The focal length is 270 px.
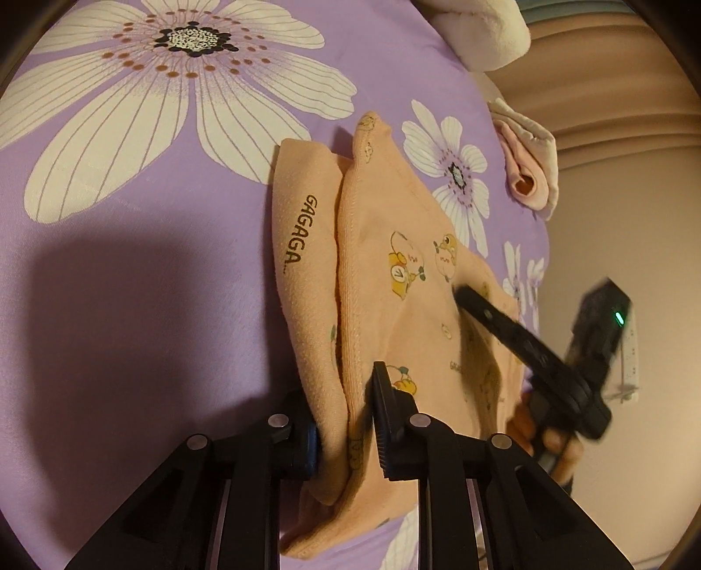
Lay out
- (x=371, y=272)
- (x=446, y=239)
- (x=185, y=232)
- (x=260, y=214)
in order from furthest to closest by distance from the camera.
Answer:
(x=446, y=239) → (x=371, y=272) → (x=260, y=214) → (x=185, y=232)

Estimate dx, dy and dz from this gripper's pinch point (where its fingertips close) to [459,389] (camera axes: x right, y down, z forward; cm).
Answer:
(8.4, 3.3, 5.6)

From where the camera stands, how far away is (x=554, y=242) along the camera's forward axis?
1075 millimetres

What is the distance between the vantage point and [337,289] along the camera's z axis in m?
0.109

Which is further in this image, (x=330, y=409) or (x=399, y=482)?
(x=399, y=482)

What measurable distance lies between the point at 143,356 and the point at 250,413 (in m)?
0.045

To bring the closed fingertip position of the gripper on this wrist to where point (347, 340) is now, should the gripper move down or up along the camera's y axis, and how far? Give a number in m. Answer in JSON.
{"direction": "up", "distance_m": 0.020}

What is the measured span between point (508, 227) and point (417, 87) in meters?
0.318

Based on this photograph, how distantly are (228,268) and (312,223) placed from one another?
0.037 metres

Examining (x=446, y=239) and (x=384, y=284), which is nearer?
(x=384, y=284)

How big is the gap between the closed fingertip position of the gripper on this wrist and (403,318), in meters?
0.047

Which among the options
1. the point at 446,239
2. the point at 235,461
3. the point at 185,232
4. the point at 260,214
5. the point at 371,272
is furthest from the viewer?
the point at 446,239

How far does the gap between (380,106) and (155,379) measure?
10.41 inches

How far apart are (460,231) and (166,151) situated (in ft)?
0.961

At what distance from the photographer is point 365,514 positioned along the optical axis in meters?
0.101

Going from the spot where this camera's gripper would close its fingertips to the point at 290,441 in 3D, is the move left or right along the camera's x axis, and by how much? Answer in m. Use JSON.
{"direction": "left", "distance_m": 0.018}

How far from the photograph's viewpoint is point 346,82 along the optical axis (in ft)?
0.563

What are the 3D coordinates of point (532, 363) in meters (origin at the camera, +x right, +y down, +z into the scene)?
(0.126, 0.043, 0.152)

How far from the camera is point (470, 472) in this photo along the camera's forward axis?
0.202 ft

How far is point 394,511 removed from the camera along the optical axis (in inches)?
4.54

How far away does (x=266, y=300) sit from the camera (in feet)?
0.346

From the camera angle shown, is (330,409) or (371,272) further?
(371,272)

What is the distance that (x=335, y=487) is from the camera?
0.085m

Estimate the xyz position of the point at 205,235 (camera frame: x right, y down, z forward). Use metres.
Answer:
(-0.054, -0.025, 0.089)

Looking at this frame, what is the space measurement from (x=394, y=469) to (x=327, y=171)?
4.84 inches

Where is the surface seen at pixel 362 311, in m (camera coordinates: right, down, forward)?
(0.006, 0.005, 0.120)

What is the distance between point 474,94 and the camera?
13.56 inches
